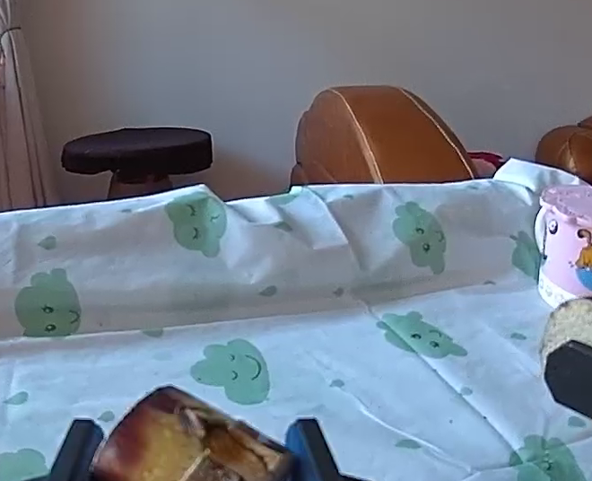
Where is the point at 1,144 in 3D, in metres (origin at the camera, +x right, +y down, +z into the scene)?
(-1.229, -0.439, 2.067)

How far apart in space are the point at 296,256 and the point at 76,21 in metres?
2.318

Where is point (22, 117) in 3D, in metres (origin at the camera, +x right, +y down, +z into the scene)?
(-1.109, -0.540, 2.040)

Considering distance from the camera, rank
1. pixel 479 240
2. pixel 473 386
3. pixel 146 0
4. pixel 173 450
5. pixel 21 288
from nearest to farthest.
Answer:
pixel 173 450, pixel 473 386, pixel 21 288, pixel 479 240, pixel 146 0

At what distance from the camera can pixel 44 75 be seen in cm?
227.3

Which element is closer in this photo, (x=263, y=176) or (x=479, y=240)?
(x=479, y=240)

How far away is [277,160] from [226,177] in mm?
249

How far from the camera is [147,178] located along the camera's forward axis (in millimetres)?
2031

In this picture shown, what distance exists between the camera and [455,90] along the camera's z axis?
97.15 inches

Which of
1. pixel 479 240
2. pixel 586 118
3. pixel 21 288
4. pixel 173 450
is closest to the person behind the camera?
pixel 173 450

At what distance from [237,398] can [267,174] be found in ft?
7.510

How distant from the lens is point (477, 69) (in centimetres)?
244.2

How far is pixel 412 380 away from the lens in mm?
300

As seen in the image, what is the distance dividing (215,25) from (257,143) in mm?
572

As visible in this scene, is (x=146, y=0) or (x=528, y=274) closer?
(x=528, y=274)

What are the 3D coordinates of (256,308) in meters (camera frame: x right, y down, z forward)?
(-0.027, 0.046, 0.370)

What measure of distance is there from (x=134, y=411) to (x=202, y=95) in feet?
7.972

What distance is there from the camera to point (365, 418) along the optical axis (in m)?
0.267

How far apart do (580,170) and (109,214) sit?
7.673ft

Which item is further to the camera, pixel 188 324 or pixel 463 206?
pixel 463 206

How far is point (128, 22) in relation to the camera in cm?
226.2

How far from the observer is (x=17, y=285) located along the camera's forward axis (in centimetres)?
32.7

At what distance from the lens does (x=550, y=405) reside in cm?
28.0
